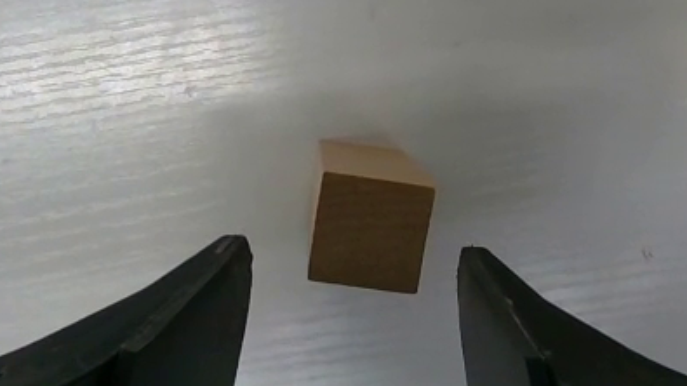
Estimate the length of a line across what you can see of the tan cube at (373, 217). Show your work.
Actual size ≈ 2.5 cm
Edge pixels: (315, 210), (427, 224)
Size in the image = sqrt((427 - 315)^2 + (224 - 210)^2) = 113 px
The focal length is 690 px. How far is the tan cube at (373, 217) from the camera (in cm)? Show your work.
Depth = focal length * actual size / size in the image = 690 * 2.5 / 113 = 15.3 cm
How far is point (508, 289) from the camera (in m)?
0.112
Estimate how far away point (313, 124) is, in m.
0.189
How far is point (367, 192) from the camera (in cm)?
14.9
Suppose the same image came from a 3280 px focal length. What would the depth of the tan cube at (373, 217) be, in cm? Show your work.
Depth = focal length * actual size / size in the image = 3280 * 2.5 / 113 = 72.6 cm
